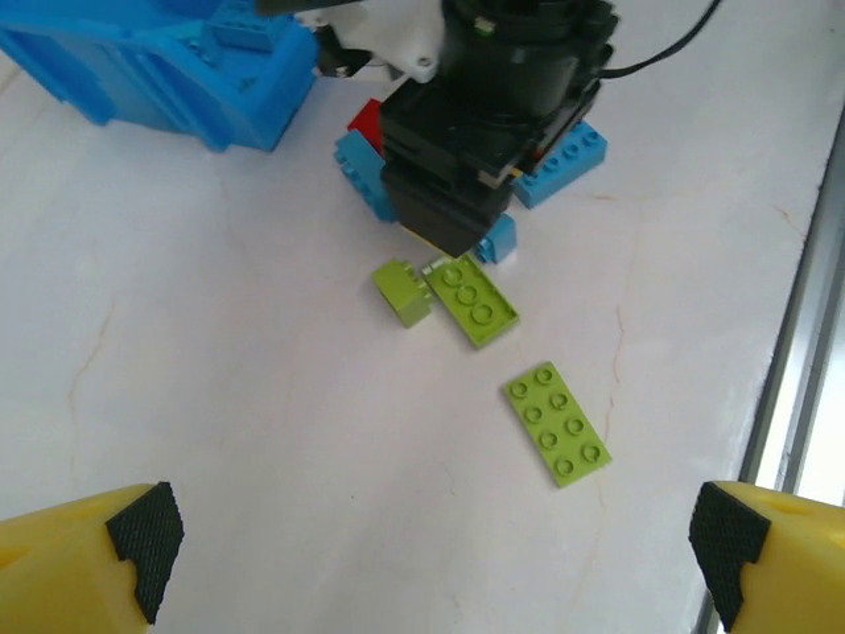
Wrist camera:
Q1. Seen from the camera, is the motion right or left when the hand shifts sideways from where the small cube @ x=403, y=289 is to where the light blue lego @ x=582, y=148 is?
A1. Right

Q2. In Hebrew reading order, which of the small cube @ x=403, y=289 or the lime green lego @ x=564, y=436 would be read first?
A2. The lime green lego

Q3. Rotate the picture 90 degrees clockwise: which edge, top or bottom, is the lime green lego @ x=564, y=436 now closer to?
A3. Bottom

